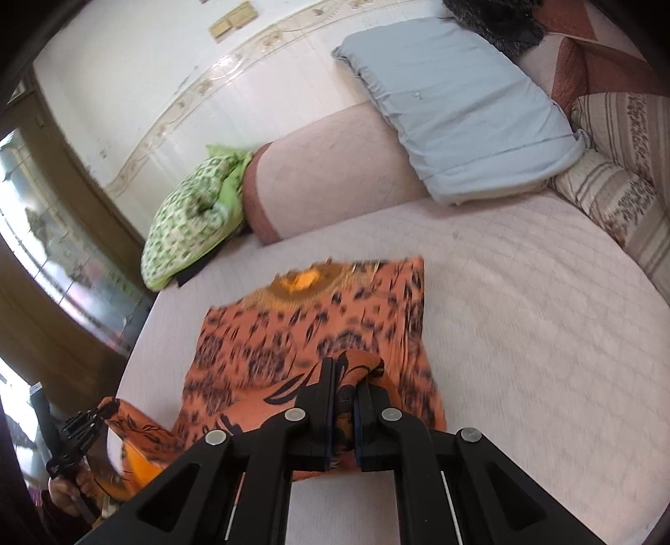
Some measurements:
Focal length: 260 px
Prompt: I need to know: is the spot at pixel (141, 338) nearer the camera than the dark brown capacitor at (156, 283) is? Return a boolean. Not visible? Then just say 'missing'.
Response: missing

Prompt: distance camera the orange garment at (318, 330)
A rough figure will do. Not visible? Then just say 'missing'.
Response: 39 cm

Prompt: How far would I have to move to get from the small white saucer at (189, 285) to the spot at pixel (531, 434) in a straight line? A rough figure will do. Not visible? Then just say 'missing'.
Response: missing

